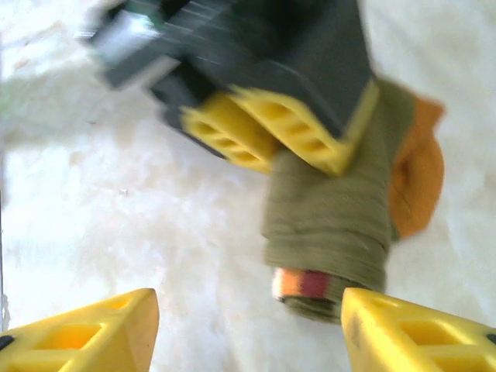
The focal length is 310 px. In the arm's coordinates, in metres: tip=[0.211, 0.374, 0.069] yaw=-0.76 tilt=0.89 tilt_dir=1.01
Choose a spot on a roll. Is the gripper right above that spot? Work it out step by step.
Roll: at (333, 225)
Where the gripper would land: (280, 311)
Gap right in the image ≈ 0.028 m
Gap up in the image ≈ 0.030 m
Image right, in the arm's axes = (cos(yaw), sin(yaw)) = (cos(-0.76), sin(-0.76)) = (0.725, -0.689)
Image up, in the arm's axes = (-sin(yaw), cos(yaw)) = (0.689, 0.725)
Move = gap right × image right + gap up × image up = 0.028 × (0.725, -0.689) + 0.030 × (0.689, 0.725) = (0.041, 0.002) m
Goal = tip + move = (0.211, 0.374) + (0.041, 0.002) = (0.252, 0.376) m
Length of the move = √(0.041² + 0.002²) = 0.041 m
Lined up (within 0.02 m)? 0.041 ≥ 0.02, so no
